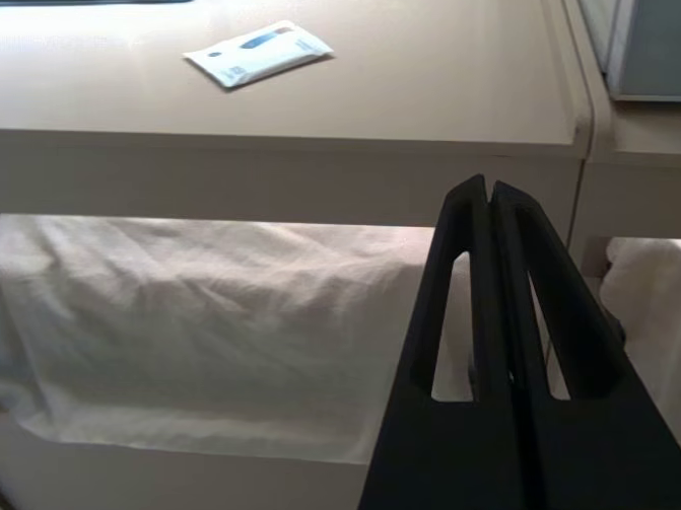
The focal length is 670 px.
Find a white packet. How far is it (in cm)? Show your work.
Location: (275, 48)
Edge pixels: (206, 71), (314, 35)
Size in pixels = sqrt((314 - 206)^2 + (71 - 35)^2) = 114 px
Actual size ≈ 12.1 cm
Depth = focal length * actual size / size in pixels = 670 * 12.1 / 114 = 71.1 cm
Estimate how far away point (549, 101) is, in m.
0.62
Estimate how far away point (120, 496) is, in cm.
102.4
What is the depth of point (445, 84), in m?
0.64
